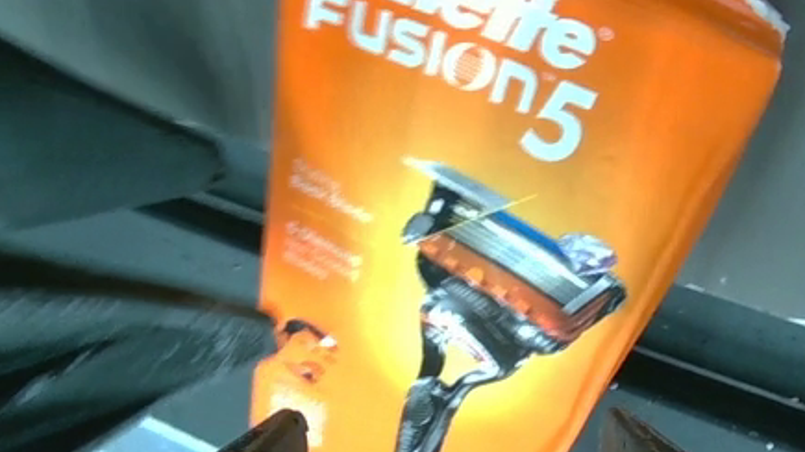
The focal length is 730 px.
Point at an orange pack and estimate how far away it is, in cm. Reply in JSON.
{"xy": [520, 95], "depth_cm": 14.4}
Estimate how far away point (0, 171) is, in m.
0.185
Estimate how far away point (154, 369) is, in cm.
15.5
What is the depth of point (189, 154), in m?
0.201
